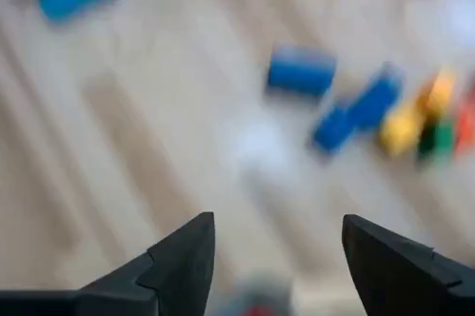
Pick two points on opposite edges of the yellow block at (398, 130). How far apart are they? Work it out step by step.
True size ≈ 5.2 cm
Edge pixels: (381, 142), (421, 115)
Size in pixels = √((421 - 381)² + (142 - 115)²) = 48 px
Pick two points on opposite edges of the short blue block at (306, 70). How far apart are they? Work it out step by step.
True size ≈ 6.6 cm
Edge pixels: (271, 63), (333, 76)
Size in pixels = √((333 - 271)² + (76 - 63)²) = 63 px
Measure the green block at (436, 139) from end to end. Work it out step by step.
True size ≈ 4.0 cm
Edge pixels: (436, 123), (436, 159)
Size in pixels = 159 - 123 = 36 px
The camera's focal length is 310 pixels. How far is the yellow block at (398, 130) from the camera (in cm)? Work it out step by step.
Depth = focal length · true size / size in pixels = 310 · 5.2 / 48 = 33.6 cm
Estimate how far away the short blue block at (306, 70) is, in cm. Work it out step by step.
Depth = focal length · true size / size in pixels = 310 · 6.6 / 63 = 32.5 cm
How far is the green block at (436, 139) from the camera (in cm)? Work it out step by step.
Depth = focal length · true size / size in pixels = 310 · 4.0 / 36 = 34.4 cm
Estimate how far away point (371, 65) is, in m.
0.36
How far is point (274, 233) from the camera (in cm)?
30.2
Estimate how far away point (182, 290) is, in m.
0.07
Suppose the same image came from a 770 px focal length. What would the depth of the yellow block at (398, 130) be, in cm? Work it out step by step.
Depth = focal length · true size / size in pixels = 770 · 5.2 / 48 = 83.4 cm
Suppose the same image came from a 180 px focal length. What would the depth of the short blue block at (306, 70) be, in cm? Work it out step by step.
Depth = focal length · true size / size in pixels = 180 · 6.6 / 63 = 18.9 cm
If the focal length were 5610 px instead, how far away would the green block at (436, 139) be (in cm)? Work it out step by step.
Depth = focal length · true size / size in pixels = 5610 · 4.0 / 36 = 623.3 cm
